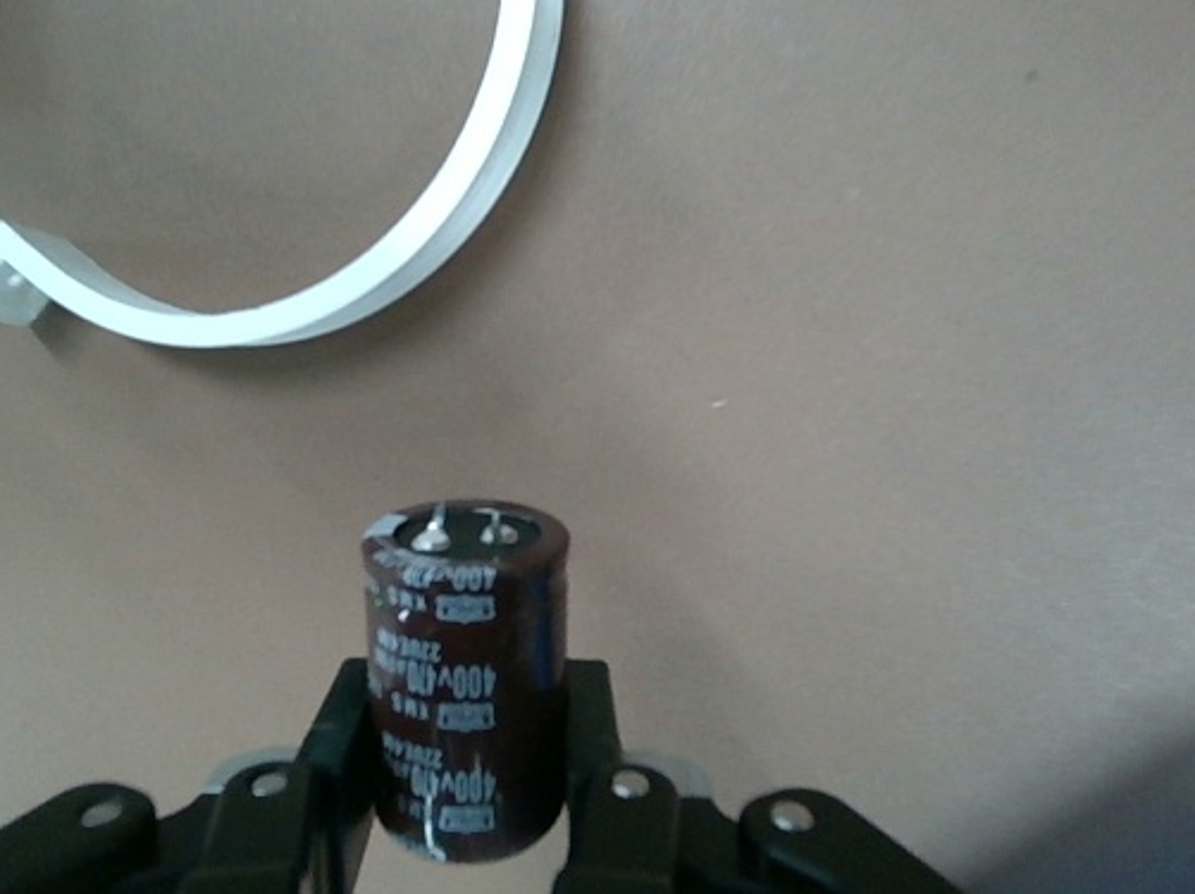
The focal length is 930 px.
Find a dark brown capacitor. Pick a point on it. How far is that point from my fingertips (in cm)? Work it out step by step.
Where the fingertips would meet: at (472, 745), depth ≈ 16.4 cm
Dark brown capacitor: at (463, 637), depth ≈ 12.0 cm
Ahead = object depth - fingertip depth = 12.0 - 16.4 = -4.4 cm
Right of the fingertips ≈ 0.2 cm
Down from the fingertips ≈ -3.1 cm
Distance = √(ahead² + right² + down²) = √((-4.4)² + 0.2² + (-3.1)²) = 5.4 cm
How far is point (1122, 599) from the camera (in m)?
0.19
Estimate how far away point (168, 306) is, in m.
0.24
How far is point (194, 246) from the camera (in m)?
0.23
